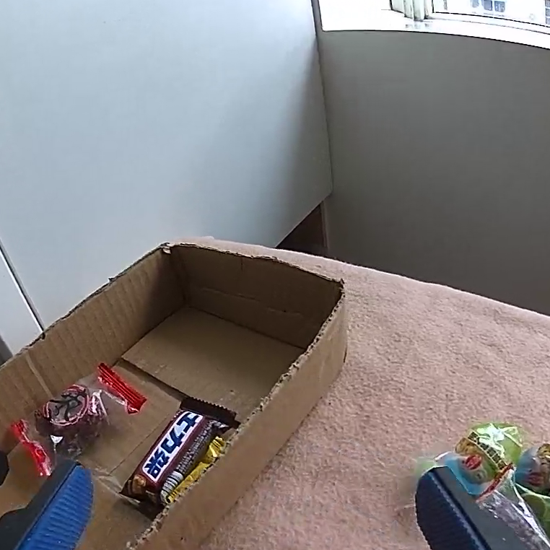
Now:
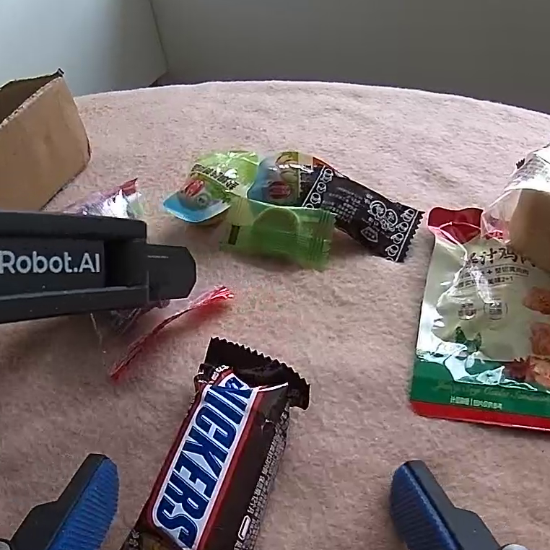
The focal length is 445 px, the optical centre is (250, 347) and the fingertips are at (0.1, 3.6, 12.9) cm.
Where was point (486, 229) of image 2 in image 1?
out of view
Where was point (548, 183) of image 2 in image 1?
out of view
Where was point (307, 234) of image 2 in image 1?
[549, 518]
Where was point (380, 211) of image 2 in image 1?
out of view
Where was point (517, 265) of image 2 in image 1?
out of view
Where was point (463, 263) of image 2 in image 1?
out of view
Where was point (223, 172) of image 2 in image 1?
[494, 448]
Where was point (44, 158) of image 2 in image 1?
[321, 375]
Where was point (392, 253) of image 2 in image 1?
out of view
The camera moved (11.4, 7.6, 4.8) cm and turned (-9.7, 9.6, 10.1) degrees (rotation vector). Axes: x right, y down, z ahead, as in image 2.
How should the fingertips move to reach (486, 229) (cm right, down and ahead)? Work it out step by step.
Same point in image 1: out of view, so can't triangulate
Depth by eye: about 15.4 cm
Right of the camera: about 9.3 cm
Down from the camera: about -4.7 cm
From the fingertips = (right, down, depth) - fingertips = (9.3, -4.7, 15.4) - (0.1, 3.6, 12.9) = (9.2, -8.3, 2.5) cm
If I closed now, would that point be between the fingertips? no
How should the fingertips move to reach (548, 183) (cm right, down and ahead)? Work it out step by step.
Same point in image 1: out of view, so can't triangulate
Depth by eye: about 12.5 cm
Right of the camera: about 10.6 cm
Down from the camera: about -5.8 cm
From the fingertips = (right, down, depth) - fingertips = (10.6, -5.8, 12.5) - (0.1, 3.6, 12.9) = (10.5, -9.4, -0.4) cm
If I closed now, would that point be between the fingertips? no
